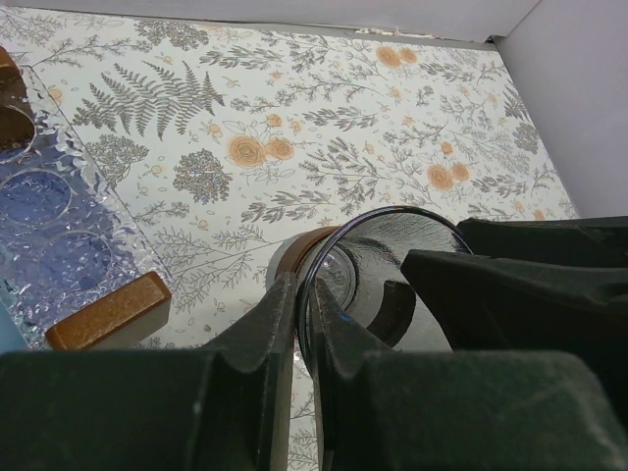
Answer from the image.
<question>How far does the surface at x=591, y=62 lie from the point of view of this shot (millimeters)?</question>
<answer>Maybe 593 mm.</answer>
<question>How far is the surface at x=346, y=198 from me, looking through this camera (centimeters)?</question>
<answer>45.0 cm or so.</answer>
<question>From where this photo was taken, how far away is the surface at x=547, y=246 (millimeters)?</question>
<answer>Somewhere near 138 mm.</answer>
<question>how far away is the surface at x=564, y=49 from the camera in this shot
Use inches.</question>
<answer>It's 24.5 in away.</answer>
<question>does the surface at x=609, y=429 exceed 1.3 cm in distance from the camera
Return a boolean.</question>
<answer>true</answer>
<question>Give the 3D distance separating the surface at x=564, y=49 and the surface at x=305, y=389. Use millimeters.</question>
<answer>~673 mm</answer>
